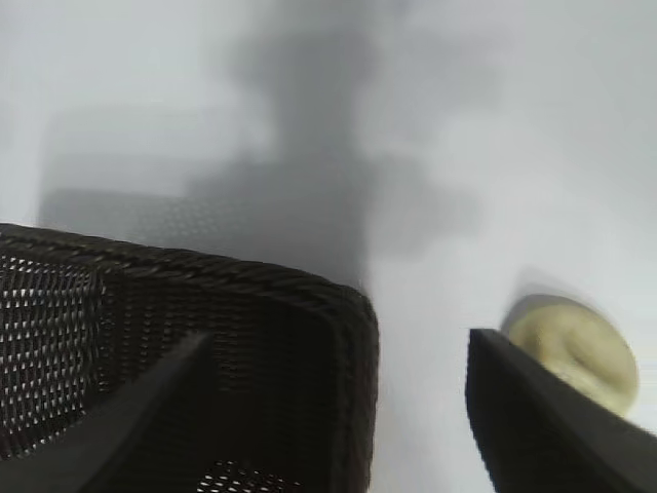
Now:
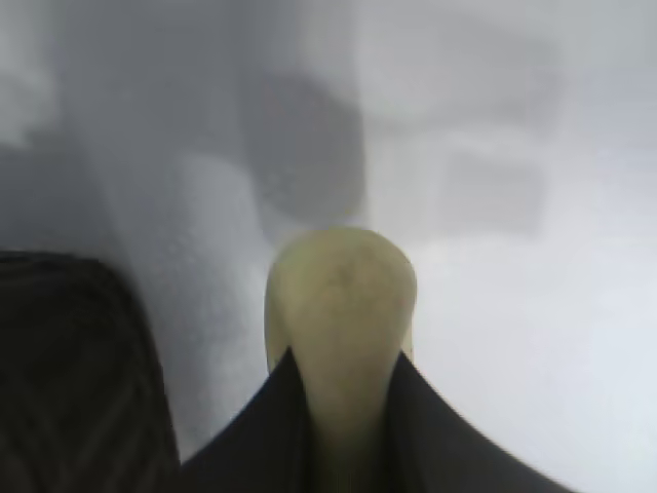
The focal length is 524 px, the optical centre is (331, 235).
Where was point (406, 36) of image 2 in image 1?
[598, 191]
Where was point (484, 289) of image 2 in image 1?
[640, 357]
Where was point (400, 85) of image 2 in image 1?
[592, 218]
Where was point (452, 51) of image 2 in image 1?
[628, 203]
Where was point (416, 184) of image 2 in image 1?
[596, 280]
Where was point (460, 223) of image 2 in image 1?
[626, 309]
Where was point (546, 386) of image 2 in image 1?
out of view
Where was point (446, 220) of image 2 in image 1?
[616, 306]
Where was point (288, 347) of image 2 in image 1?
on the gripper
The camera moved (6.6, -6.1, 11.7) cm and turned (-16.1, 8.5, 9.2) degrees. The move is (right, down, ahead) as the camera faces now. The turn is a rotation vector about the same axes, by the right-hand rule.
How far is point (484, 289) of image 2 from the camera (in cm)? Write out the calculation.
In image 1: (640, 357)
Lens distortion: small
Without the rotation = (640, 357) rotated by (16.1, -8.5, -9.2) degrees = (543, 164)
Parallax in y = 164 - 289 = -125 px
Pixels from centre = 164 - 235 = -71 px
Depth = (focal length * move down - pixels from centre * move ahead) / parallax = (524 * (-6.1) - (-71) * 11.7) / (-125) = (-3196.4 - (-830.7)) / (-125) = -2365.7 / (-125) = 18.9 cm
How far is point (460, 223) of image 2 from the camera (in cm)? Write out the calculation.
In image 1: (626, 309)
Lens distortion: small
Without the rotation = (626, 309) rotated by (16.1, -8.5, -9.2) degrees = (529, 122)
Parallax in y = 122 - 223 = -101 px
Pixels from centre = 122 - 235 = -113 px
Depth = (focal length * move down - pixels from centre * move ahead) / parallax = (524 * (-6.1) - (-113) * 11.7) / (-101) = (-3196.4 - (-1322.1)) / (-101) = -1874.3 / (-101) = 18.6 cm
